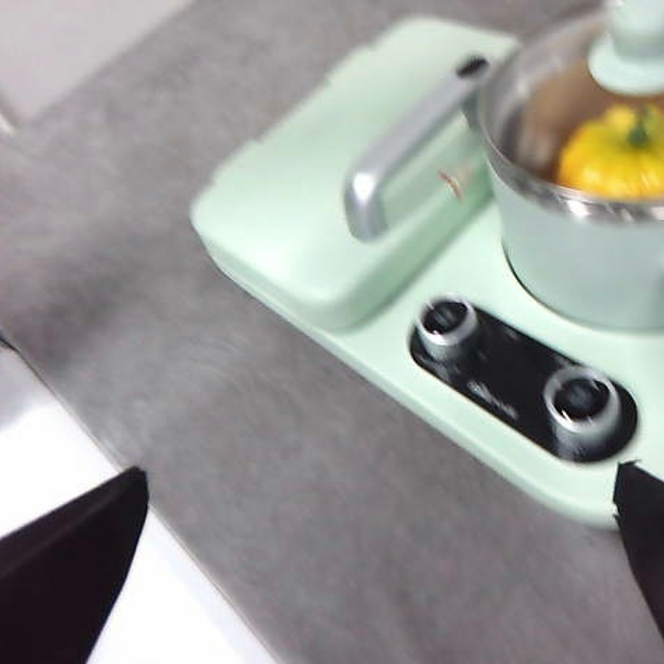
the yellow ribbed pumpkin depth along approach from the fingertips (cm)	24.1
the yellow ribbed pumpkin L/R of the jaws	right
